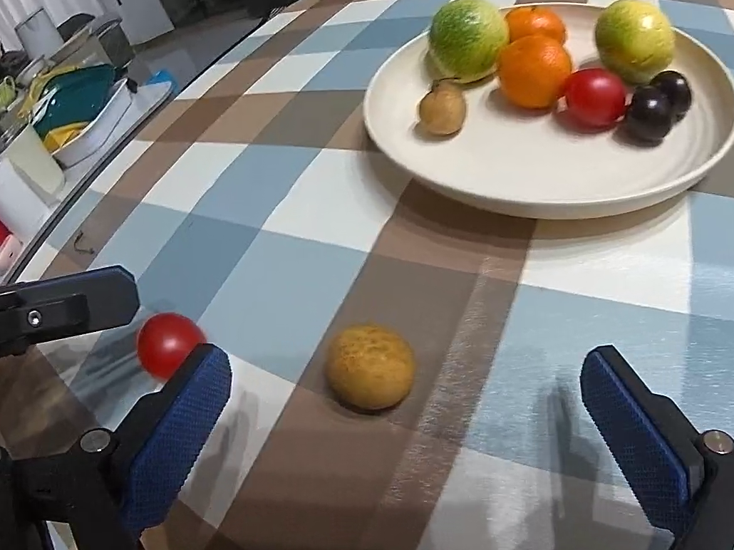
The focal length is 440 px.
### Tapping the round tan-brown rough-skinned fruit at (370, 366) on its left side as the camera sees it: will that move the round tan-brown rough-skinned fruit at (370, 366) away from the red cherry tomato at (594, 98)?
No

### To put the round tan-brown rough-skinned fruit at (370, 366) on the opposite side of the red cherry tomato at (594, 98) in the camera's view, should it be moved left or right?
Right

